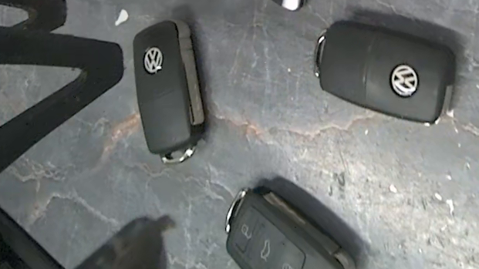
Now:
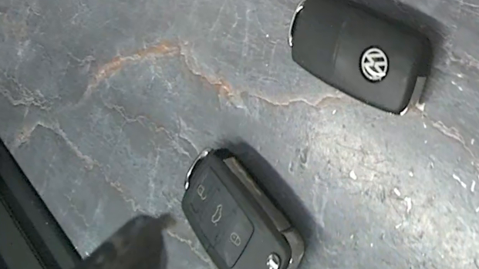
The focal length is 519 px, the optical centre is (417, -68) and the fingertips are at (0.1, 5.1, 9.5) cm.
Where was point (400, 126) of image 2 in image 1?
[433, 134]
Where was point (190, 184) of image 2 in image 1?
[232, 226]
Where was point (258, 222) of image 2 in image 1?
[308, 249]
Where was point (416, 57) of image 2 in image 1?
[443, 68]
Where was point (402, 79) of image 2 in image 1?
[432, 91]
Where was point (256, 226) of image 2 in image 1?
[307, 253]
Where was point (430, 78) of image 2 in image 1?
[455, 85]
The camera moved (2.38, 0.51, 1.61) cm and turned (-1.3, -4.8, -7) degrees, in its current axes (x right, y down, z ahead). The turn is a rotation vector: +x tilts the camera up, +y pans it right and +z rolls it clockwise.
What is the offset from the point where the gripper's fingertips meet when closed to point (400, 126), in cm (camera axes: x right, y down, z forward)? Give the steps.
In image 1: (433, 134)
Lens distortion: small
With the camera's turn undone = (433, 134) rotated by (1.3, 4.8, 7) degrees = (452, 124)
Disparity in x = 452 - 400 = 52 px
Pixels from centre = 452 - 417 = 35 px
Depth = (focal length * move right - pixels from centre * move ahead) / disparity = (519 * 2.38 - 35 * 1.61) / 52 = (1235.22 - 56.35) / 52 = 1178.87 / 52 = 22.7 cm
Right of the camera ≈ -0.7 cm
Down from the camera ≈ 7.9 cm
From the fingertips = (right, down, depth) - fingertips = (-0.7, 7.9, 22.7) - (0.1, 5.1, 9.5) = (-0.8, 2.8, 13.2) cm
Between the fingers? no
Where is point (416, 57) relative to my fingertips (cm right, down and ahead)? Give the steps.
In image 1: (443, 68)
Lens distortion: small
With the camera's turn undone = (443, 68) rotated by (1.3, 4.8, 7) degrees = (470, 61)
Disparity in x = 470 - 416 = 54 px
Pixels from centre = 470 - 417 = 53 px
Depth = (focal length * move right - pixels from centre * move ahead) / disparity = (519 * 2.38 - 53 * 1.61) / 54 = (1235.22 - 85.33) / 54 = 1149.89 / 54 = 21.3 cm
Right of the camera ≈ 0.0 cm
Down from the camera ≈ 4.8 cm
From the fingertips = (right, down, depth) - fingertips = (0.0, 4.8, 21.3) - (0.1, 5.1, 9.5) = (-0.1, -0.3, 11.8) cm
Between the fingers? no
